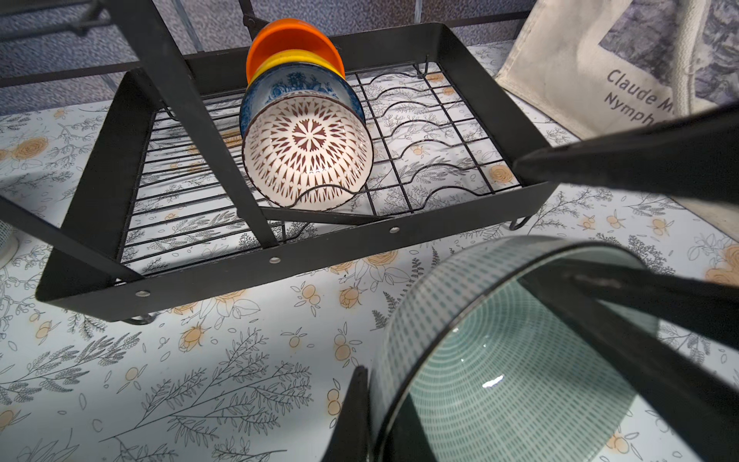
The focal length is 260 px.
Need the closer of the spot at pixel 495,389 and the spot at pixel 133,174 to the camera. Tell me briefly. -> The spot at pixel 495,389 is in front.
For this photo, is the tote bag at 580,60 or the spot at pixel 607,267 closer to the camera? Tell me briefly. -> the spot at pixel 607,267
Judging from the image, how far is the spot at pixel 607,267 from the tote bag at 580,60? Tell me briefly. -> 0.343 metres
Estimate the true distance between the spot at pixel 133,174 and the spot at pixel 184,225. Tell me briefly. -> Roughly 0.072 metres.
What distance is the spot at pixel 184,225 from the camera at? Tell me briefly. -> About 0.279 metres.
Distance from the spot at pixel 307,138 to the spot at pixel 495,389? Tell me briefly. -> Approximately 0.228 metres.
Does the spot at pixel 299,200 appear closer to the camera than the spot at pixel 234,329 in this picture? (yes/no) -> No
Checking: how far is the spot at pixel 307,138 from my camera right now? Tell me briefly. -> 0.245 metres from the camera.
